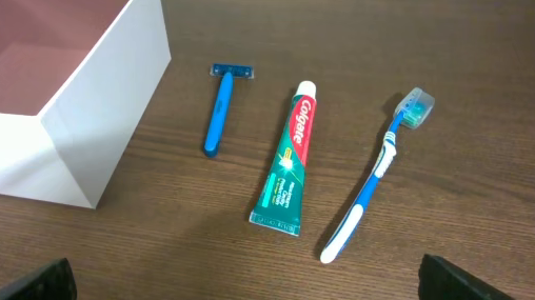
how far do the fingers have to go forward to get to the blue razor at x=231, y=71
27.1cm.

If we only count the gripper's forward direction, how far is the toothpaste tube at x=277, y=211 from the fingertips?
12.6cm.

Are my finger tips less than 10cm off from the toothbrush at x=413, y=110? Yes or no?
No.

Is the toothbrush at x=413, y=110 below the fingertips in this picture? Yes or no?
No.

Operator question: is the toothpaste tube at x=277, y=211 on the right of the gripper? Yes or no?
Yes.

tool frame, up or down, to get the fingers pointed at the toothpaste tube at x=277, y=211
Down.

